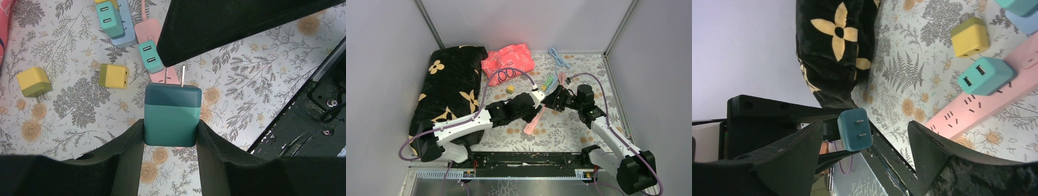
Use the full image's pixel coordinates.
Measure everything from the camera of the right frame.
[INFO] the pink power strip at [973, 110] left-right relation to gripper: right
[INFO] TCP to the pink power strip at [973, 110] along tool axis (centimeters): 6
